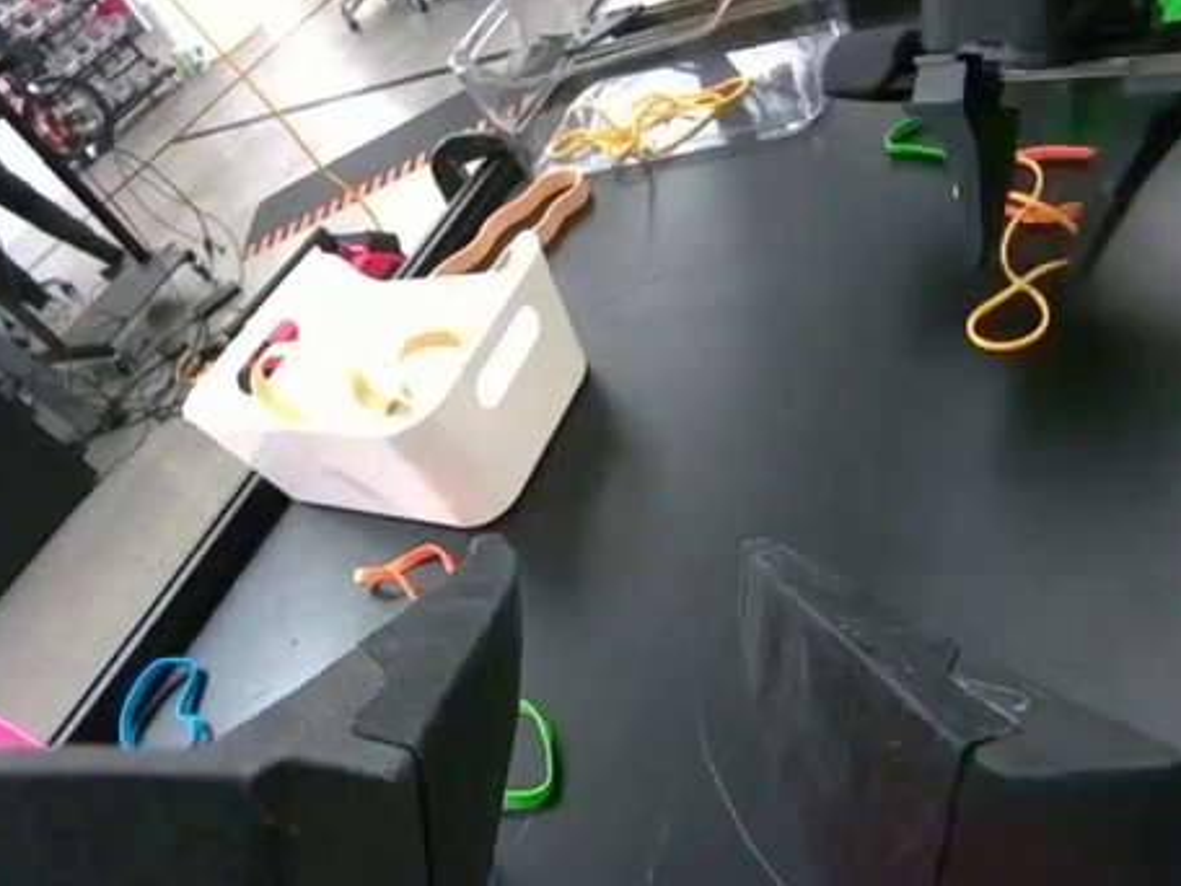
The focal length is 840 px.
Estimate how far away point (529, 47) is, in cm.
67.0
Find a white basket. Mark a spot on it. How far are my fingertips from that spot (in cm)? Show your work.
Where the fingertips would meet: pixel (634, 574), depth ≈ 11.0 cm
White basket: pixel (431, 467), depth ≈ 38.1 cm
Forward = object depth - fingertip depth = 38.1 - 11.0 = 27.1 cm
Right of the fingertips ≈ -6.7 cm
Down from the fingertips ≈ -0.1 cm
Straight-line distance = √(forward² + right² + down²) = √(27.1² + (-6.7)² + (-0.1)²) = 27.9 cm
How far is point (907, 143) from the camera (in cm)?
47.0
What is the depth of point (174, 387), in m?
2.744
